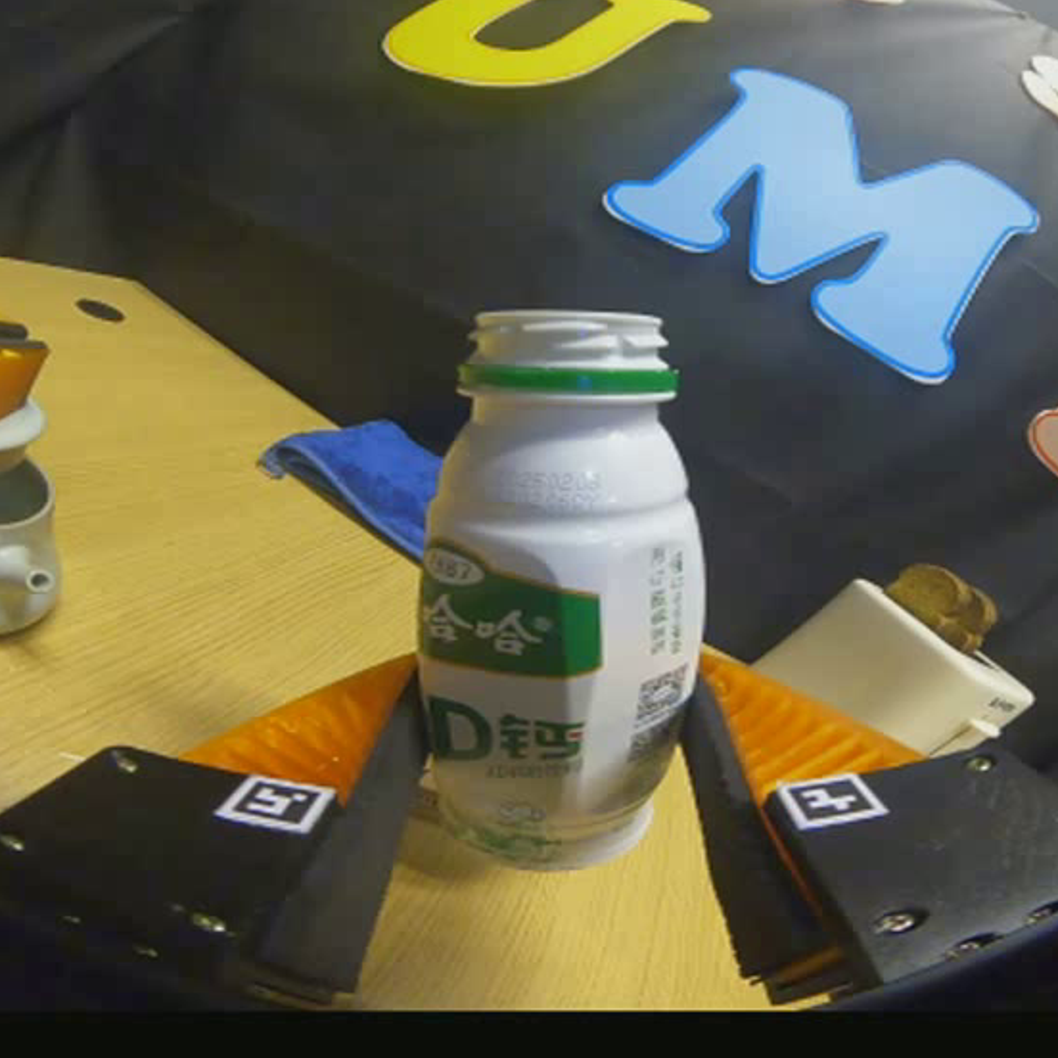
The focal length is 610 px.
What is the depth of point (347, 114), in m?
0.544
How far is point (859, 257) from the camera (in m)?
0.468
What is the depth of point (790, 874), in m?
0.056
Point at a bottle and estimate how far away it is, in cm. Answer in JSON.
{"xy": [558, 585], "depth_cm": 9.6}
